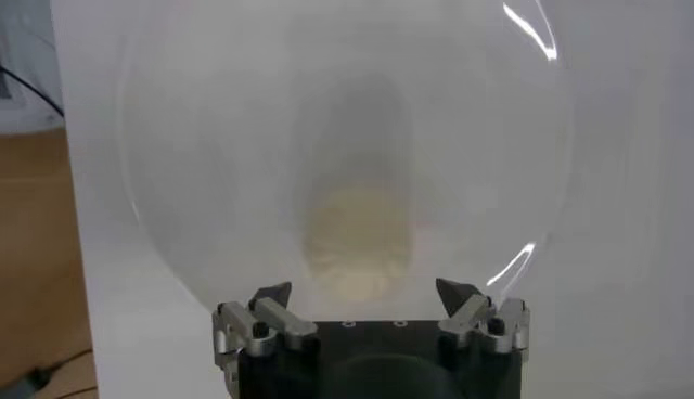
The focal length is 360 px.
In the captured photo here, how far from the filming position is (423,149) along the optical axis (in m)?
0.268

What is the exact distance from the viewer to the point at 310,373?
13.3 cm

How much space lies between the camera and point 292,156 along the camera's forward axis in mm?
249

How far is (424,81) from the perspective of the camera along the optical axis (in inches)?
10.26

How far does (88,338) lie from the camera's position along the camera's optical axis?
951 millimetres

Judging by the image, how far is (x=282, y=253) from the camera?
0.256 m

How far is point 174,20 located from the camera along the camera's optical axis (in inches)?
8.66

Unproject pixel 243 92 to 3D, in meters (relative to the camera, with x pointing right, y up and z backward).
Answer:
(-0.071, 0.075, -0.237)

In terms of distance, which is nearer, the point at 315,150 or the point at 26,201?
the point at 315,150

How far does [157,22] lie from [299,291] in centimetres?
19.9

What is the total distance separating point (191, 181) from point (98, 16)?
0.117m

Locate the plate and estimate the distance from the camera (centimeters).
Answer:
(172,163), 23.3 centimeters

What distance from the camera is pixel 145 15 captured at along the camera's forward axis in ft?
0.729

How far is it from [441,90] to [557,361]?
26.5 centimetres

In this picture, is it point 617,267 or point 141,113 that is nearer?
point 141,113

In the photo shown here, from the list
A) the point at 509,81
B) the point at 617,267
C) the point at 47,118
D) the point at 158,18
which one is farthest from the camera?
the point at 47,118

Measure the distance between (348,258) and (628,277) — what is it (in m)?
0.272

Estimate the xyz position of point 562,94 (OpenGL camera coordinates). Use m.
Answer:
(0.169, 0.088, -0.282)
